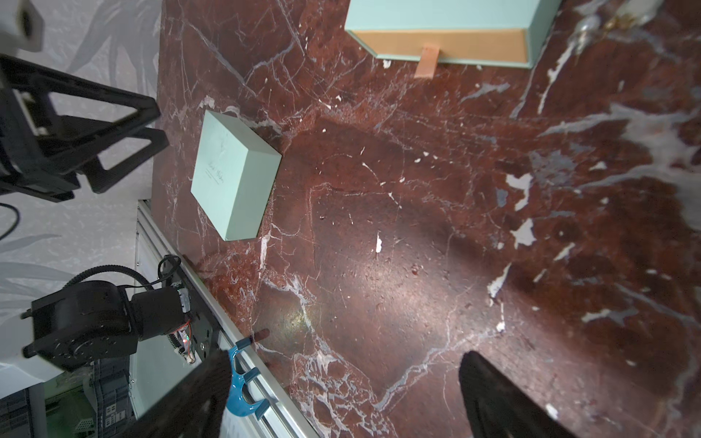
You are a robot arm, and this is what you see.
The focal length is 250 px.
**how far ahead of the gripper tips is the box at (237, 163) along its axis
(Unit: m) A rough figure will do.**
0.15 m

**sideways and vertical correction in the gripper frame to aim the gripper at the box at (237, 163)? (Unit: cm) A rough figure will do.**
Left: 10 cm, up: 3 cm

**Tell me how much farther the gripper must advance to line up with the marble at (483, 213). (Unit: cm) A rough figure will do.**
6 cm

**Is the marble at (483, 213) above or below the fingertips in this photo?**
Above

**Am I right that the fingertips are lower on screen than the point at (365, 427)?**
No

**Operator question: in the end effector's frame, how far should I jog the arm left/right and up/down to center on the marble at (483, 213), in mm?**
Right: 75 mm, up: 31 mm

